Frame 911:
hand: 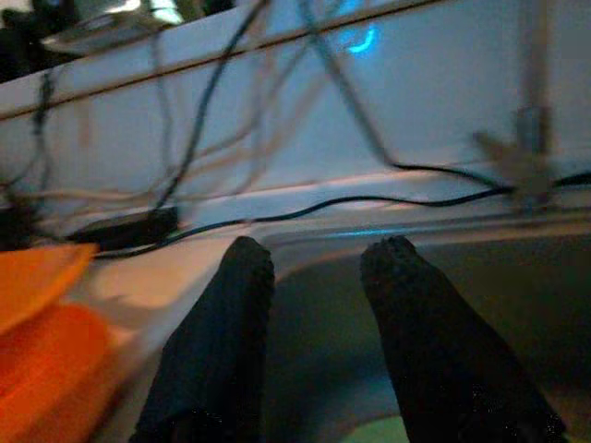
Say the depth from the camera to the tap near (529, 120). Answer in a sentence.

Relative to the camera, the tap near (529, 120) sits at a depth of 316 mm.

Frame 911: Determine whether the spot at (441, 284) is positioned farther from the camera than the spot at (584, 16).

No.

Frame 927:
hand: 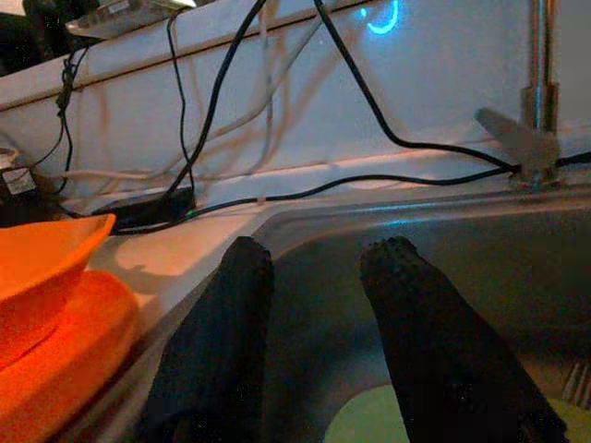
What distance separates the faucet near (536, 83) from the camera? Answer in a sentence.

In this image, the depth of the faucet near (536, 83) is roughly 317 mm.

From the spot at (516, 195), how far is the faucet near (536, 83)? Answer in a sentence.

The spot at (516, 195) and the faucet near (536, 83) sit about 98 mm from each other.

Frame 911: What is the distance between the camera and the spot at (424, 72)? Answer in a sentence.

In camera coordinates, the spot at (424, 72) has a depth of 361 mm.

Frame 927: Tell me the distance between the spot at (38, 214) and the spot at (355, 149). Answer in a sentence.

Measured in 3D, the distance from the spot at (38, 214) to the spot at (355, 149) is 508 mm.

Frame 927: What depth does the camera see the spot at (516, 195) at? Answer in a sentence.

Along the camera's viewing axis, the spot at (516, 195) is 333 mm out.

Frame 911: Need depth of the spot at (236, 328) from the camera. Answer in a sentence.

The camera sees the spot at (236, 328) at a depth of 69 mm.

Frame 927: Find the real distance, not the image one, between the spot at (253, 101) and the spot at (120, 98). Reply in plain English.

Straight-line distance, the spot at (253, 101) to the spot at (120, 98): 205 mm.

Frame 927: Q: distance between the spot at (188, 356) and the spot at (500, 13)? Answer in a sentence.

As the crow flies, the spot at (188, 356) to the spot at (500, 13) is 405 mm.

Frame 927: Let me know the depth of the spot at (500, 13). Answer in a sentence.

From the lens, the spot at (500, 13) is about 337 mm away.

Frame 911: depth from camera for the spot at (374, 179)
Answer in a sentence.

The estimated depth of the spot at (374, 179) from the camera is 417 mm.

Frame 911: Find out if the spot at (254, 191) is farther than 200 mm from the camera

Yes.

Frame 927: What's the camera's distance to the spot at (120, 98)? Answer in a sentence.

The depth at the spot at (120, 98) is 512 mm.

